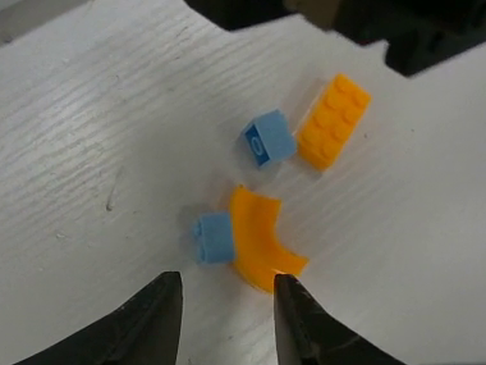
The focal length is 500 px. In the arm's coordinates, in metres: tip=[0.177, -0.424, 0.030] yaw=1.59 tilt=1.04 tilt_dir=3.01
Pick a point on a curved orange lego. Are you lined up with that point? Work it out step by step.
Curved orange lego: pixel (264, 258)
Where the gripper would land if lowered straight down: (218, 286)
Offset right in the picture ≈ 0.014 m
Offset up in the picture ≈ 0.009 m
Picture right, in the arm's axes = (cos(yaw), sin(yaw)) = (cos(1.59), sin(1.59)) = (-0.019, 1.000)
Picture up, in the arm's axes = (-sin(yaw), cos(yaw)) = (-1.000, -0.019)
Move = offset right × picture right + offset up × picture up = 0.014 × (-0.019, 1.000) + 0.009 × (-1.000, -0.019) = (-0.009, 0.014) m
New position = tip + move = (0.177, -0.424) + (-0.009, 0.014) = (0.168, -0.410) m
Distance to move = √((-0.009)² + 0.014²) = 0.017 m
Lined up (within 0.02 m)? 0.017 < 0.02, so yes
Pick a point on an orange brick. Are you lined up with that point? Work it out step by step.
Orange brick: pixel (337, 113)
Where the gripper would land if lowered straight down: (218, 286)
Offset right in the picture ≈ 0.041 m
Offset up in the picture ≈ 0.062 m
Picture right, in the arm's axes = (cos(yaw), sin(yaw)) = (cos(1.59), sin(1.59)) = (-0.019, 1.000)
Picture up, in the arm's axes = (-sin(yaw), cos(yaw)) = (-1.000, -0.019)
Move = offset right × picture right + offset up × picture up = 0.041 × (-0.019, 1.000) + 0.062 × (-1.000, -0.019) = (-0.063, 0.040) m
New position = tip + move = (0.177, -0.424) + (-0.063, 0.040) = (0.114, -0.384) m
Distance to move = √((-0.063)² + 0.040²) = 0.075 m
Lined up (within 0.02 m)? 0.075 ≥ 0.02, so no
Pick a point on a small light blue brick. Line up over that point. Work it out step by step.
Small light blue brick: pixel (271, 142)
Where the gripper would land if lowered straight down: (218, 286)
Offset right in the picture ≈ 0.015 m
Offset up in the picture ≈ 0.047 m
Picture right, in the arm's axes = (cos(yaw), sin(yaw)) = (cos(1.59), sin(1.59)) = (-0.019, 1.000)
Picture up, in the arm's axes = (-sin(yaw), cos(yaw)) = (-1.000, -0.019)
Move = offset right × picture right + offset up × picture up = 0.015 × (-0.019, 1.000) + 0.047 × (-1.000, -0.019) = (-0.047, 0.014) m
New position = tip + move = (0.177, -0.424) + (-0.047, 0.014) = (0.130, -0.410) m
Distance to move = √((-0.047)² + 0.014²) = 0.049 m
Already lined up (within 0.02 m)? 0.049 ≥ 0.02, so no
